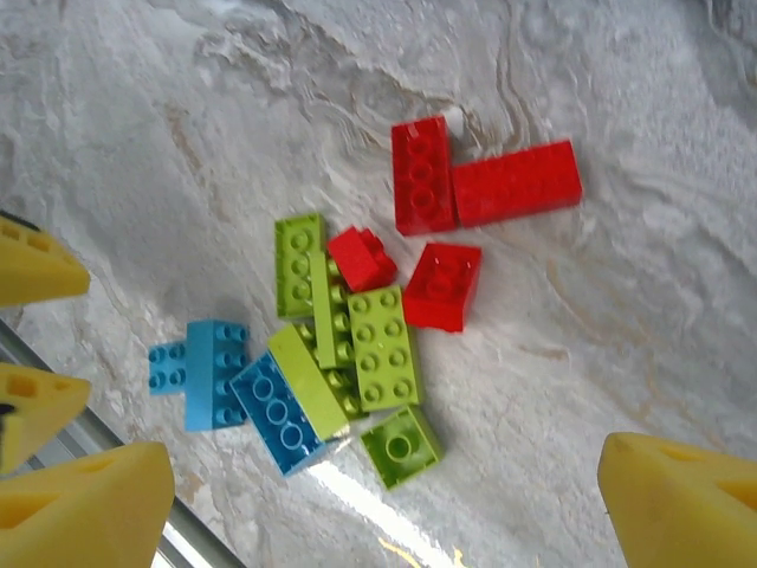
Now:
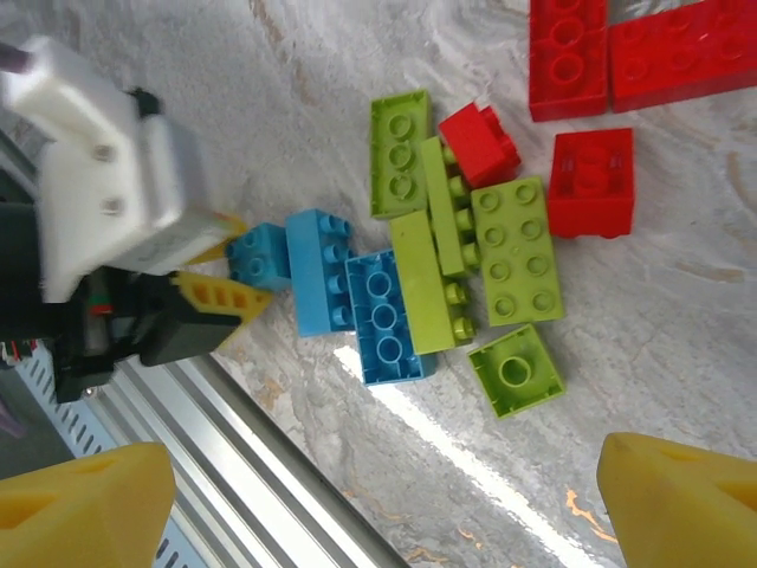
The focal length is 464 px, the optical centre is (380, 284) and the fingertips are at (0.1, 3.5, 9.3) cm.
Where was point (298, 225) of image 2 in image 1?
[199, 333]
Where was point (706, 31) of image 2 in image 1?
[517, 173]
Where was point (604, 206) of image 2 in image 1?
[447, 307]
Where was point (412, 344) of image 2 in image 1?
[313, 429]
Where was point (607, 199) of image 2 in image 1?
[449, 301]
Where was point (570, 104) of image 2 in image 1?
[427, 224]
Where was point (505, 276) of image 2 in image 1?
[373, 368]
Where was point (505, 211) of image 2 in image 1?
[373, 314]
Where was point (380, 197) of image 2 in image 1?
[284, 301]
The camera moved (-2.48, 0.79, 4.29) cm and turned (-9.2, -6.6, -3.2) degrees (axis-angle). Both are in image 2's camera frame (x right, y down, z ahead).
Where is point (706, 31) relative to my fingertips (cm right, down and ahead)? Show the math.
In image 1: (517, 173)
Lens distortion: small
Corrected for the turn = (517, 173) rotated by (9.2, 6.6, 3.2) degrees = (596, 94)
Parallax in x = 596 - 706 = -110 px
Pixels from centre = 596 - 380 = 216 px
Depth = (focal length * move right - pixels from centre * move ahead) / parallax = (464 * (-2.48) - 216 * 4.29) / (-110) = (-1150.72 - 926.64) / (-110) = -2077.36 / (-110) = 18.9 cm
Right of the camera: about 13.5 cm
Down from the camera: about -10.5 cm
Offset = (right, down, depth) - fingertips = (13.5, -10.5, 18.9) - (0.1, 3.5, 9.3) = (13.4, -14.0, 9.6) cm
Between the fingers? no
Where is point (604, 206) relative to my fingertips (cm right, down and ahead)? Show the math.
In image 1: (447, 307)
Lens distortion: small
Corrected for the turn = (447, 307) rotated by (9.2, 6.6, 3.2) degrees = (504, 237)
Parallax in x = 504 - 604 = -100 px
Pixels from centre = 504 - 380 = 124 px
Depth = (focal length * move right - pixels from centre * move ahead) / parallax = (464 * (-2.48) - 124 * 4.29) / (-100) = (-1150.72 - 531.96) / (-100) = -1682.68 / (-100) = 16.8 cm
Right of the camera = (x - centre x) * depth / focal length = (604 - 380) * 16.8 / 464 = 8.1 cm
Down from the camera = (y - centre y) * depth / focal length = (206 - 284) * 16.8 / 464 = -2.8 cm
Offset = (right, down, depth) - fingertips = (8.1, -2.8, 16.8) - (0.1, 3.5, 9.3) = (8.0, -6.3, 7.5) cm
Between the fingers? no
